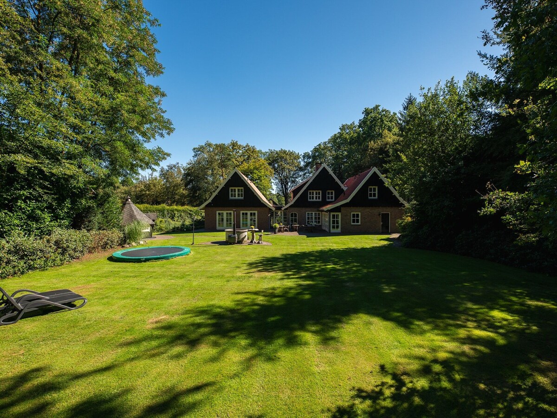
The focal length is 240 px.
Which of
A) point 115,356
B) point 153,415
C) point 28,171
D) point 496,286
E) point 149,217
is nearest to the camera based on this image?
point 153,415

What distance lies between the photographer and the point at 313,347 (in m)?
4.03

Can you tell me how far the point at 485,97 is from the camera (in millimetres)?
5668

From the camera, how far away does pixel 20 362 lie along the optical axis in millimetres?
3699

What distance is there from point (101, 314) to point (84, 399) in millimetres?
2964

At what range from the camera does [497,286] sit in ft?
24.5

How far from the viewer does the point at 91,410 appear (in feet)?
8.99

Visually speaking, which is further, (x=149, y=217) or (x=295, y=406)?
(x=149, y=217)

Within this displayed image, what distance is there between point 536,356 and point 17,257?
46.9ft

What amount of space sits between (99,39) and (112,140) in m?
5.40

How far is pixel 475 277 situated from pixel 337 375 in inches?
317

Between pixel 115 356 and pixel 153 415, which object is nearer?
pixel 153 415

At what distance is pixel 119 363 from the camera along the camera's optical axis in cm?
361

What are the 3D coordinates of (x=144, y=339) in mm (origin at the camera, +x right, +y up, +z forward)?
(-2357, -2300, 4293)

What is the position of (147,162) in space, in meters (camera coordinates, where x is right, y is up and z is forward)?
(-9.06, 3.22, 16.86)

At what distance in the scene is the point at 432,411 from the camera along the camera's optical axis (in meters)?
2.73

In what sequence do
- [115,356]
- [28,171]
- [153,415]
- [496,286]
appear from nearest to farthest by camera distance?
[153,415], [115,356], [496,286], [28,171]

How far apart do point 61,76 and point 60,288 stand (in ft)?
32.2

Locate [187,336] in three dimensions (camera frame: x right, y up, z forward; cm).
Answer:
(-163, -230, 438)

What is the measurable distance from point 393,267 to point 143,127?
16.5 meters

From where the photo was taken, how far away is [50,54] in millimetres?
11266

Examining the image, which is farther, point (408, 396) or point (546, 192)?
point (546, 192)

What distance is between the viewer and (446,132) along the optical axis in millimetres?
16141
